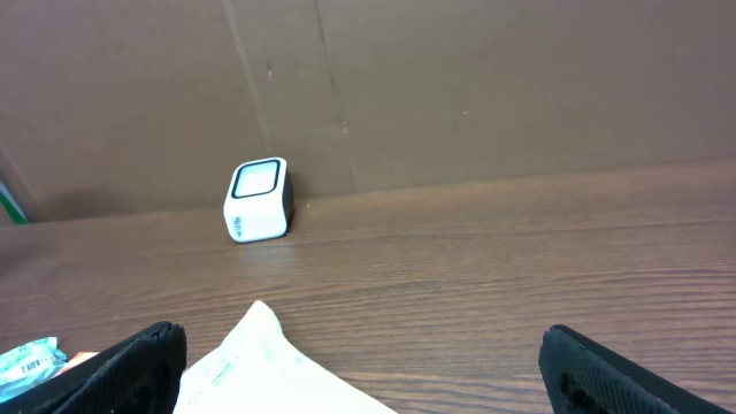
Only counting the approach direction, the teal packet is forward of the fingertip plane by 7.5 inches.
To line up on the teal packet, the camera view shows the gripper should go down.
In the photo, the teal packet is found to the left of the gripper.
